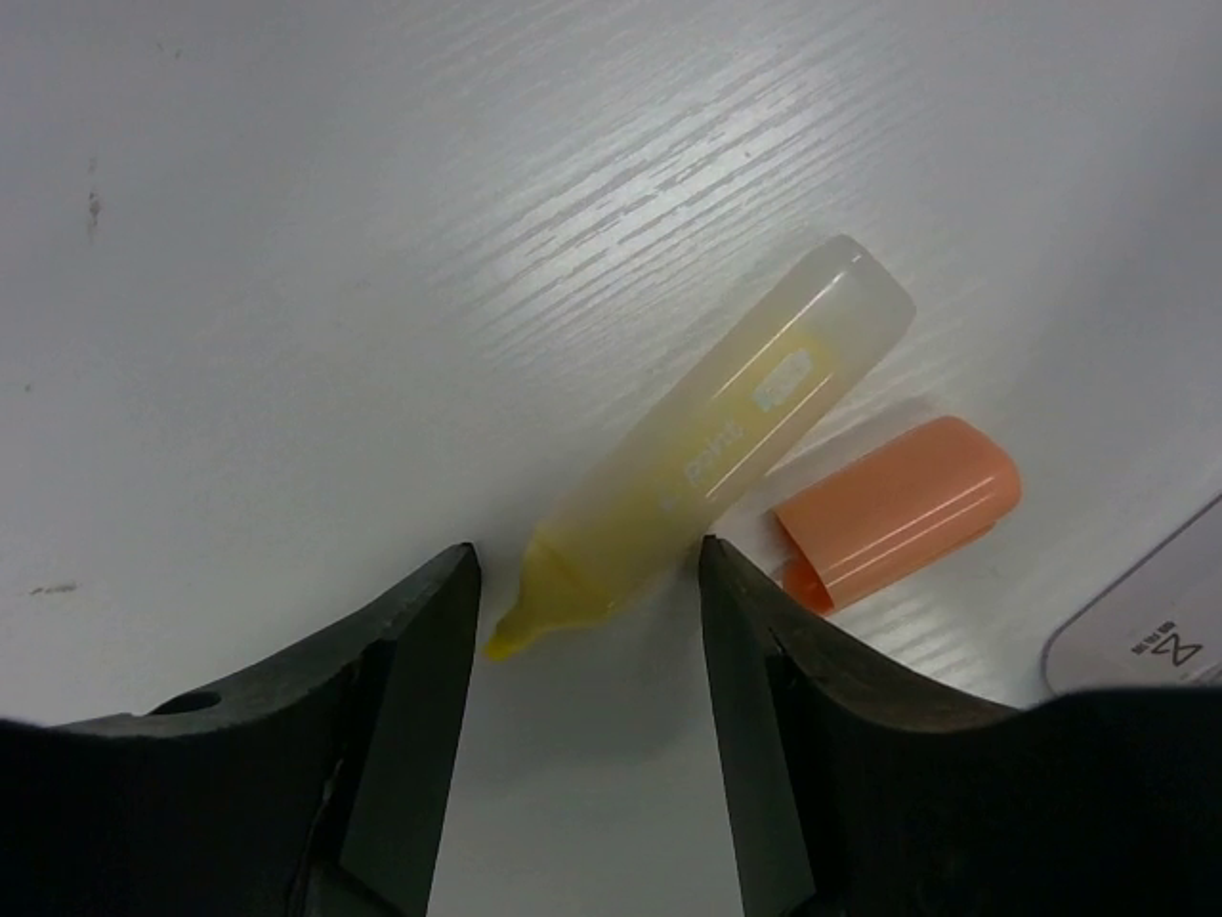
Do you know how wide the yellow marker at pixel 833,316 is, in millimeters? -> 23 millimetres.
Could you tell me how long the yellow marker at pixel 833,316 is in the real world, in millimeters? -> 107 millimetres.
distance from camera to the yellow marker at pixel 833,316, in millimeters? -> 141 millimetres.
